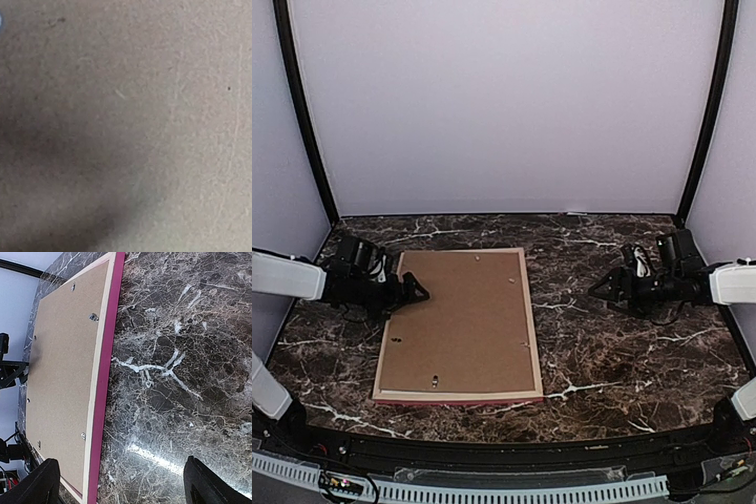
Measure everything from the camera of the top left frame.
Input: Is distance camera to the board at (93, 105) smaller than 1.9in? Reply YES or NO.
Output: NO
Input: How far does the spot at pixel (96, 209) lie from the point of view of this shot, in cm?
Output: 12.1cm
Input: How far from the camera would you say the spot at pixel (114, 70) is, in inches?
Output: 4.9in
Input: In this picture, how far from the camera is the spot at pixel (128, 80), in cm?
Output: 12.9cm
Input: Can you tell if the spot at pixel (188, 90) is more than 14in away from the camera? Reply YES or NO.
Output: NO
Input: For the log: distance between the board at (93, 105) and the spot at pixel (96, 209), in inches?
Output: 1.3in
